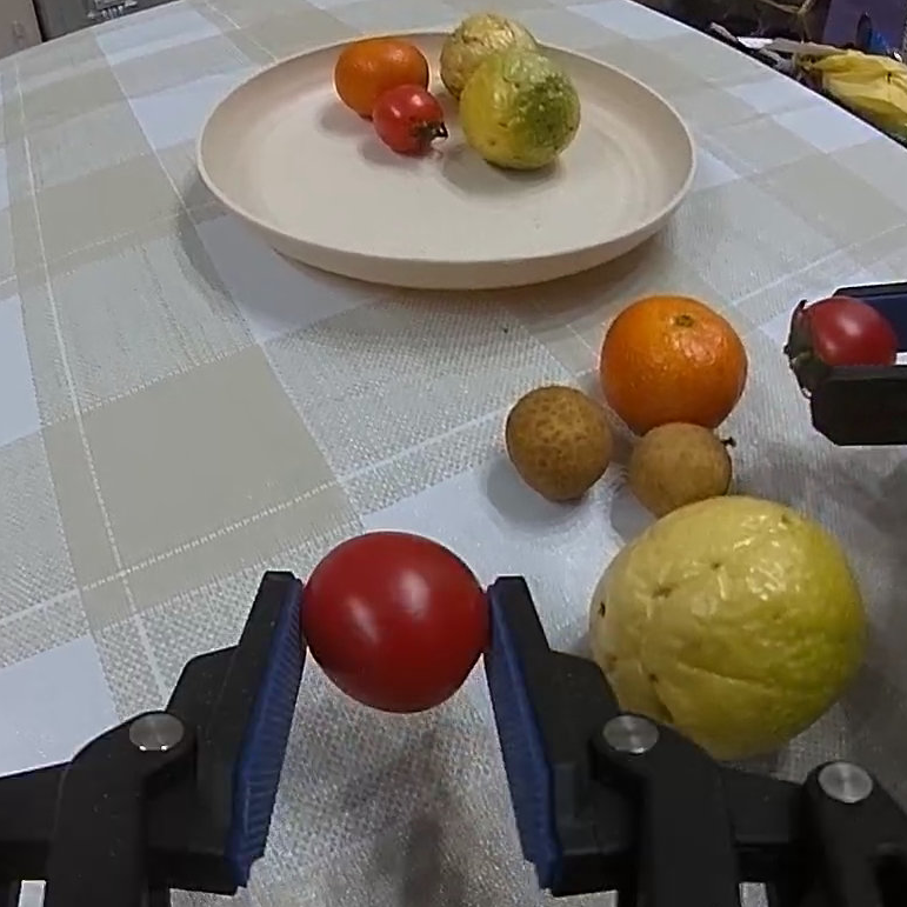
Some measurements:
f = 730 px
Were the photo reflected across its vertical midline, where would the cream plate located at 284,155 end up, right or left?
Right.

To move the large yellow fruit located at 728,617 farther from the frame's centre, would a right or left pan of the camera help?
Left.

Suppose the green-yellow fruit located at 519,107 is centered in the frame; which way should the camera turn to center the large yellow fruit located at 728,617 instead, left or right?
Right.

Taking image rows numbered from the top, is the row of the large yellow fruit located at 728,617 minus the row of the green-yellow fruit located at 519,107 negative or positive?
Positive.

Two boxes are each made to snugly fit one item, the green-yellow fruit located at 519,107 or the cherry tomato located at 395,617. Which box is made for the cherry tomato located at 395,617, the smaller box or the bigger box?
The smaller box.

